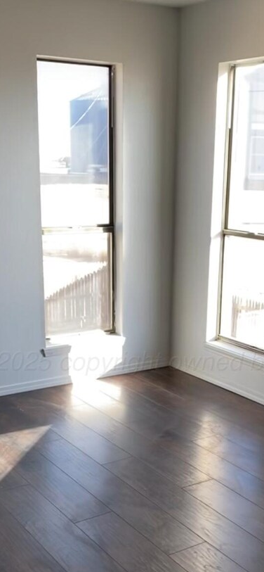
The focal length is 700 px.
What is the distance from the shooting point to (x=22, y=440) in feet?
12.2

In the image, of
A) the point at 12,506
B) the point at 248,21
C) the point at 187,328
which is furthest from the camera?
the point at 187,328

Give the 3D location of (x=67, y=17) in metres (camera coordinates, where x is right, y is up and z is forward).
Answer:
(-0.38, 1.57, 4.36)

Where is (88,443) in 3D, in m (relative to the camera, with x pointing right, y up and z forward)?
(-0.23, -0.83, 3.69)

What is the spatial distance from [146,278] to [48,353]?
90 cm

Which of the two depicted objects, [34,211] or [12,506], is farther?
[34,211]

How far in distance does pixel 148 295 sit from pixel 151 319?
0.18 metres

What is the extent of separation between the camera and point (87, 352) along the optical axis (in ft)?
15.6

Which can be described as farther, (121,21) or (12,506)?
(121,21)

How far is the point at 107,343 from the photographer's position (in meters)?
4.84

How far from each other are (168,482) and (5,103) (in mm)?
2369

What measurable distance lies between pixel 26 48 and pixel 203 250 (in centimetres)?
164

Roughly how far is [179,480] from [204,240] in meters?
1.92

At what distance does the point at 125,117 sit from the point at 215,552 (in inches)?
117

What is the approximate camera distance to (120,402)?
14.3ft

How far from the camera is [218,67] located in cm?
449

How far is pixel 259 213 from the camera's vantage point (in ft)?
14.3

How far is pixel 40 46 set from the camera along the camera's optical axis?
4.29 meters

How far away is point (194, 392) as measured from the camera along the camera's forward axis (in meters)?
4.57

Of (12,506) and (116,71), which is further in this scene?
(116,71)

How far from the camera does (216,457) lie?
138 inches

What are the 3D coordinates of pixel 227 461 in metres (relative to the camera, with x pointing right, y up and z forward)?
(0.48, -0.88, 3.47)

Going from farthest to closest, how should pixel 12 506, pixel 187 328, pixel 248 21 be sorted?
pixel 187 328 > pixel 248 21 > pixel 12 506
